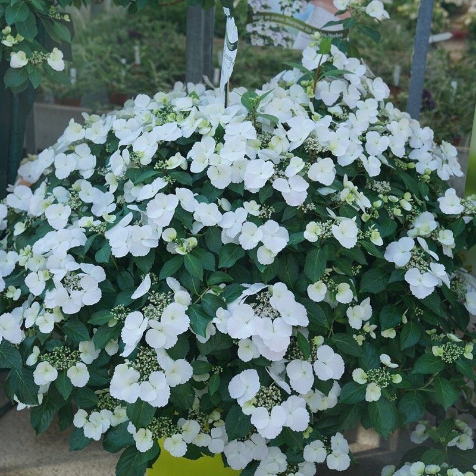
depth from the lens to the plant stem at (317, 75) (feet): 5.2
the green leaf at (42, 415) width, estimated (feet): 0.1
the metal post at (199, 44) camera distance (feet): 6.6
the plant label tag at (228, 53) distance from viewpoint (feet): 5.0
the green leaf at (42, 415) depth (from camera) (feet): 4.6
